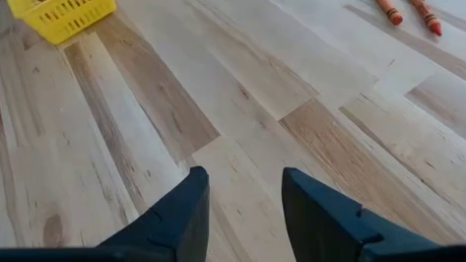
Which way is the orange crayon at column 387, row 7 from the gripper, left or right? Right
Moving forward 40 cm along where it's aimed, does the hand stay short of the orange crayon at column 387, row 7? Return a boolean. False
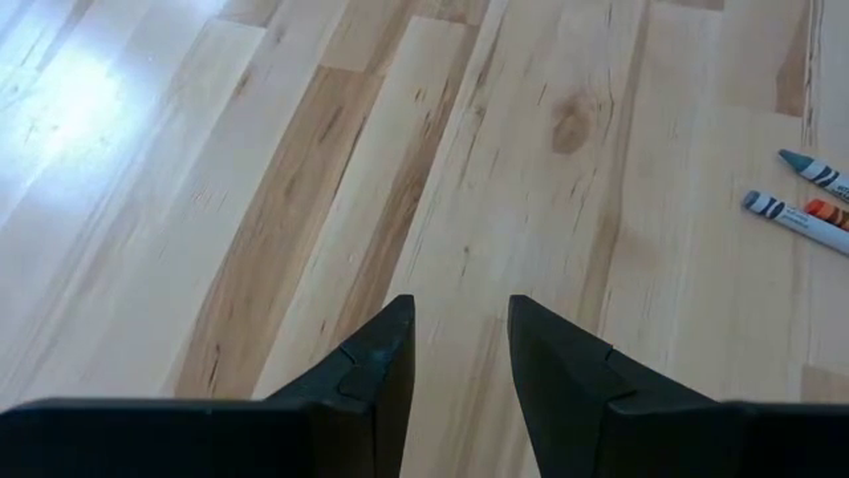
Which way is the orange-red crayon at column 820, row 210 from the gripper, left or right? Right
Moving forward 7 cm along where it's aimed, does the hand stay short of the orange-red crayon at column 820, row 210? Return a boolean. True
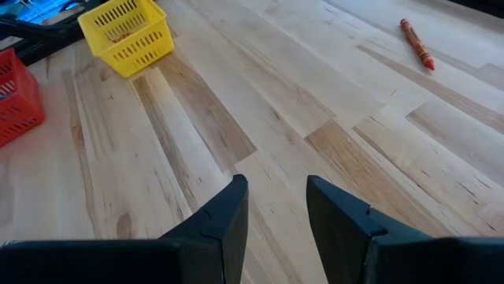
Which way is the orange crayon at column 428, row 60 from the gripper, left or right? Right
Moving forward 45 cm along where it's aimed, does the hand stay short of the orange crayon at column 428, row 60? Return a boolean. False
